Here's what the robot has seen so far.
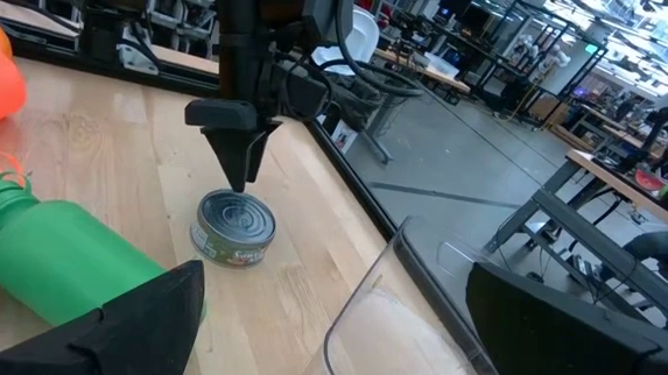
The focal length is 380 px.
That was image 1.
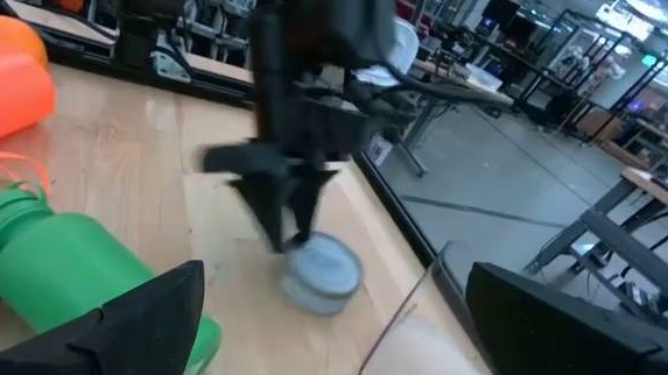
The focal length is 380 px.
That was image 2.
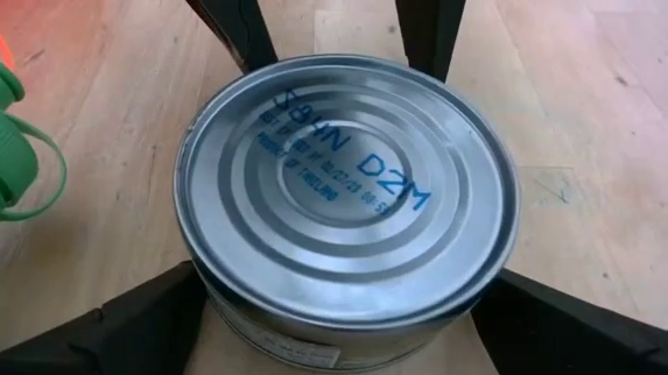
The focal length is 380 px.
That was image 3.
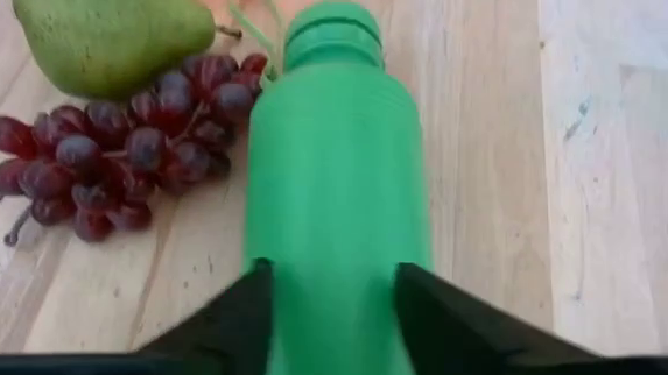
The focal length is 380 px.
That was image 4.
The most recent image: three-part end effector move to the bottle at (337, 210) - 1 millimetre right, 17 millimetres up, 7 millimetres forward
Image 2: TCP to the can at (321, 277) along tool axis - 207 millimetres
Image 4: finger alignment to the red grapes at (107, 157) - 96 millimetres left, 19 millimetres up
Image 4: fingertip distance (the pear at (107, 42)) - 149 millimetres
